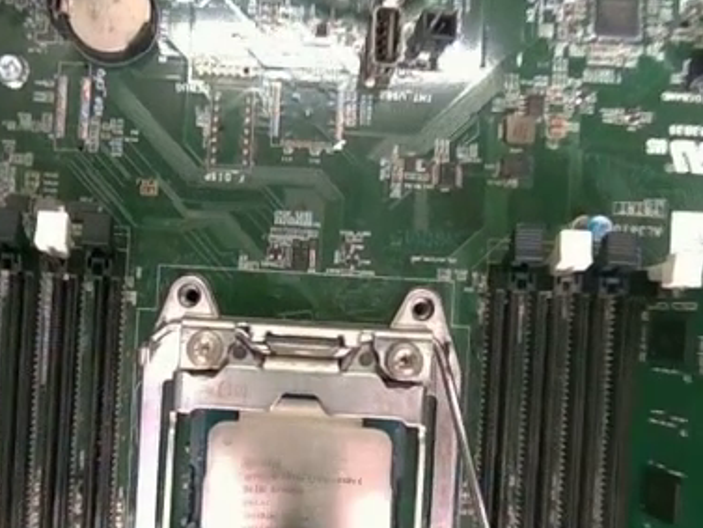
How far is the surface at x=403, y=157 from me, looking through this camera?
approx. 18.3 centimetres
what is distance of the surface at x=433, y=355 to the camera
approx. 17.7 centimetres
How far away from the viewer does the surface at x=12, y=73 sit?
approx. 17.2 centimetres
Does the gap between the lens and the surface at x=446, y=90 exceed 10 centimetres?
yes
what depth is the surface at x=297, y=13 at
approx. 18.2 centimetres
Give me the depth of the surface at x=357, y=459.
approx. 16.9 centimetres
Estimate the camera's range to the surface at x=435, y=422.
approx. 17.6 centimetres
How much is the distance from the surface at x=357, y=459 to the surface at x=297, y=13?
approx. 10.7 centimetres
